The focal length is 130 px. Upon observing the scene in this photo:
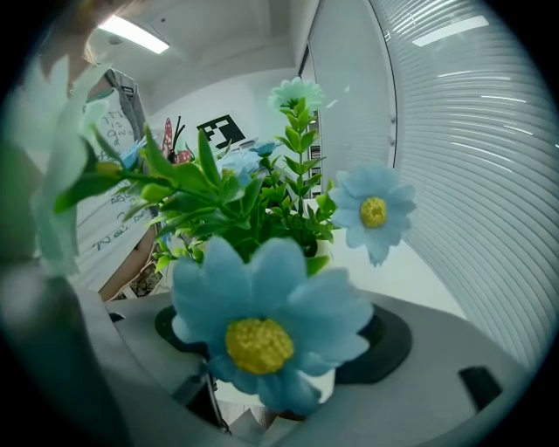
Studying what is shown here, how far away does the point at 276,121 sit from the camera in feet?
6.586

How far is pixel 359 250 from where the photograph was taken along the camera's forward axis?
38.3cm

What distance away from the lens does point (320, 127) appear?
4.117ft

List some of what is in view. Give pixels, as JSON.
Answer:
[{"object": "bloom", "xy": [262, 331]}]

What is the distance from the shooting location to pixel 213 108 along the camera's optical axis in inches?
71.72

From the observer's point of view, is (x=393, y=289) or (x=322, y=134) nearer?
(x=393, y=289)

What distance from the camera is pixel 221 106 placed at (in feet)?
5.991

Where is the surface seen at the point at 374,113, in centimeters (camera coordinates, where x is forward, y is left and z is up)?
(46.9, -47.6, 54.9)

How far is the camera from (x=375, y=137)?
20.86 inches

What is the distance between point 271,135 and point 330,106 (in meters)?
1.447

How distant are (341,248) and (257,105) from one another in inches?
103.93

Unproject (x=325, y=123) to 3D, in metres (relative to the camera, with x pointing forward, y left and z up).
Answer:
(1.124, -0.459, 0.997)

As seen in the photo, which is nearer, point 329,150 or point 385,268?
point 385,268

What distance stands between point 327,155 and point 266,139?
136.5 cm

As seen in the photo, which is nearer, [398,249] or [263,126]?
[398,249]

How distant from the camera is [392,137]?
0.399m

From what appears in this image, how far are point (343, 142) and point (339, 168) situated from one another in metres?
0.232

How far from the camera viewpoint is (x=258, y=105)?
6.095 ft
